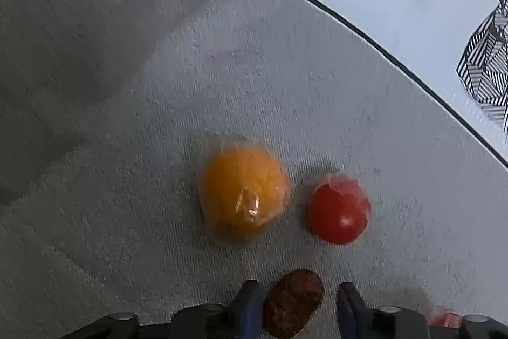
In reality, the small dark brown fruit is 0.023 meters wide.
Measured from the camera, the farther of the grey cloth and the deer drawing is the deer drawing.
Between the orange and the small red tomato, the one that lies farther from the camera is the small red tomato.
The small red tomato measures 0.031 meters across.
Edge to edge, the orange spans 0.038 meters.
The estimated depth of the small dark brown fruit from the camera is 0.168 meters.
